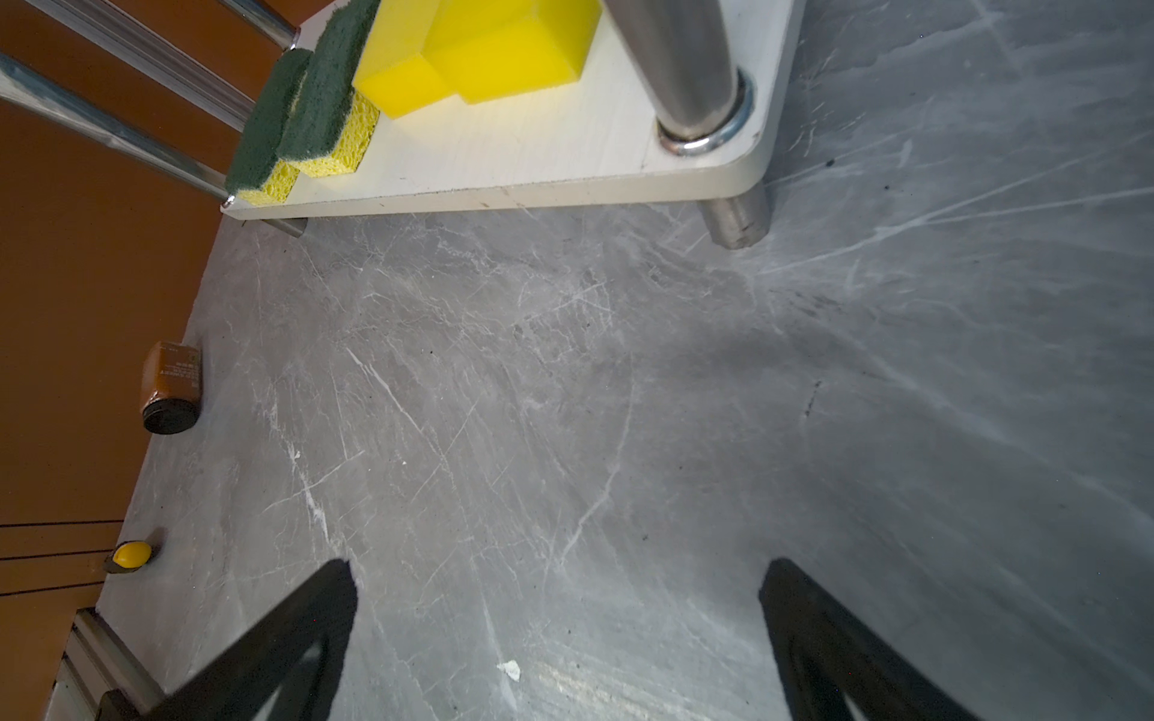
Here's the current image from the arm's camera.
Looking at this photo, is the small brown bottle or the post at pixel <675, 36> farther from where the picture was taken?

the small brown bottle

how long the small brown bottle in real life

10.7 cm

